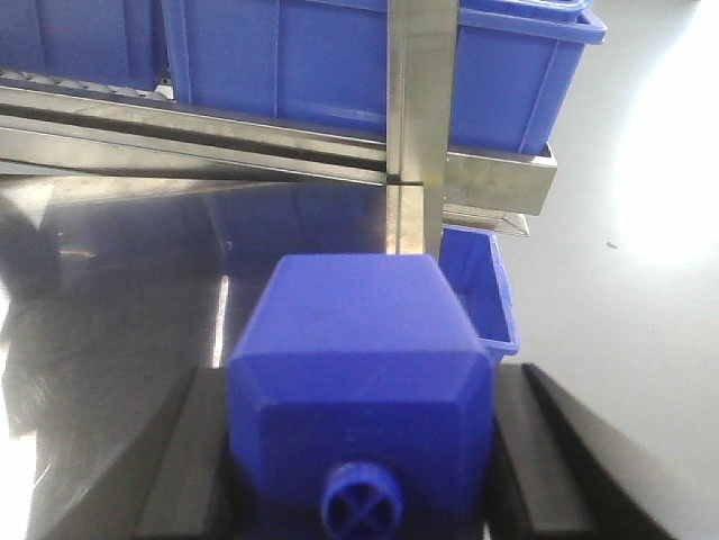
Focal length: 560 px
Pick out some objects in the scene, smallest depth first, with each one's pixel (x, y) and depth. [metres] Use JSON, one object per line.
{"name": "blue plastic bin", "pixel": [324, 62], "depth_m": 0.629}
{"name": "metal shelf rack", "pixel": [429, 183], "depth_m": 0.642}
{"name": "blue plastic bin", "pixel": [120, 43], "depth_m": 0.686}
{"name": "blue plastic bin", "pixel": [470, 260], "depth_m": 1.326}

